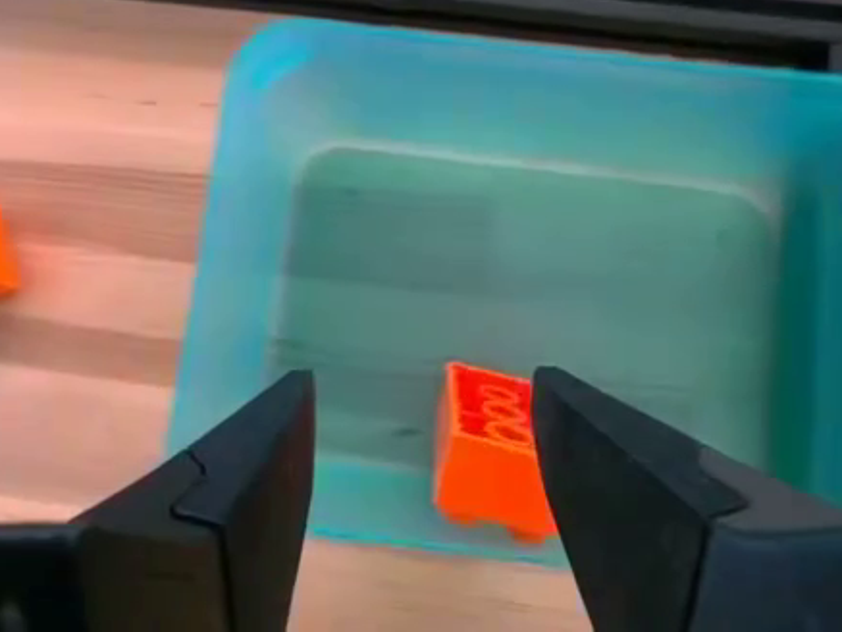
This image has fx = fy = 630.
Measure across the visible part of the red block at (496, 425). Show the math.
True size: about 4.6 cm
Opposite edges: (493, 523), (499, 373)
Size in pixels = sqrt((499 - 493)^2 + (523 - 373)^2) = 150 px
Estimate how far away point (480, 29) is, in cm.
22.8
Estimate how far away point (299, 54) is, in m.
0.176
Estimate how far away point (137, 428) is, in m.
0.216
